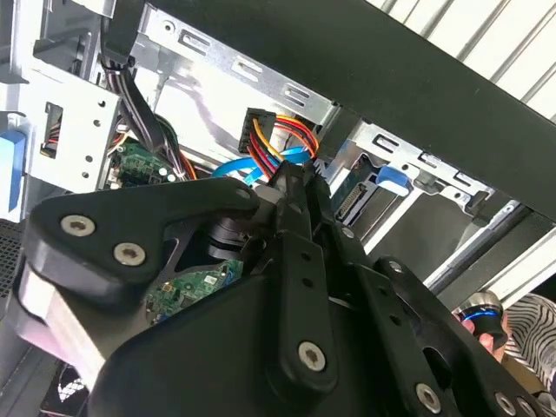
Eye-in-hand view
The camera is separated from pixel (x=269, y=89) by 14 cm.
The photo places pixel (x=517, y=262) at a depth of 43 cm.
The distance separating pixel (x=517, y=262) and pixel (x=286, y=234) is roughly 46 cm.
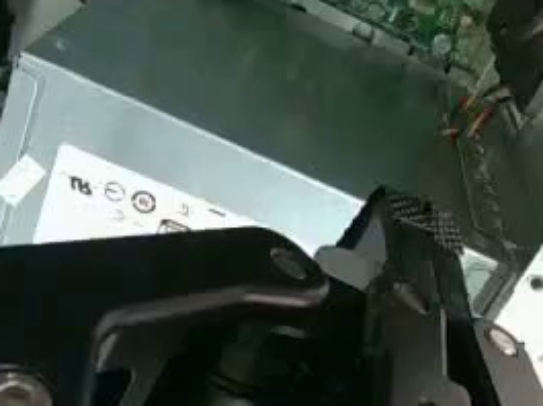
The camera is separated from pixel (x=511, y=13) by 25 cm.
The photo places pixel (x=87, y=296) at a depth of 9 cm.
The distance separating pixel (x=511, y=13) and pixel (x=19, y=257) is roughly 20 cm.
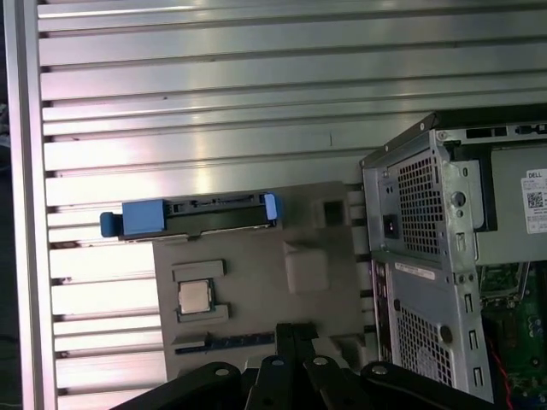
The camera is separated from pixel (x=479, y=188) by 21 cm.
The photo places pixel (x=58, y=38) at a depth of 38 cm.
The distance separating pixel (x=216, y=190) and pixel (x=222, y=174) is roughly 2 cm.
